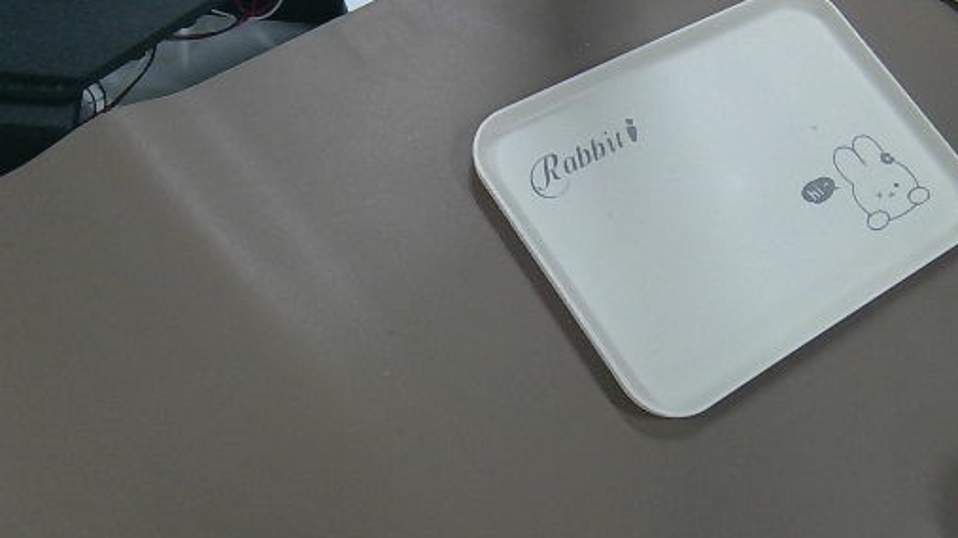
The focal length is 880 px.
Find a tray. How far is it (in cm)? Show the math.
Pixel: (720, 189)
Edges: (642, 48), (825, 327)
Span in pixels = √((825 − 642)² + (327 − 48)²) = 334 px
Real span ≈ 22.2 cm
Depth = focal length × real span ÷ span in pixels = 880 × 22.2 ÷ 334 = 58.5 cm
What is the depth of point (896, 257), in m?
0.576
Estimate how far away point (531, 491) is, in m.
0.472
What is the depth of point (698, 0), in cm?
62.2
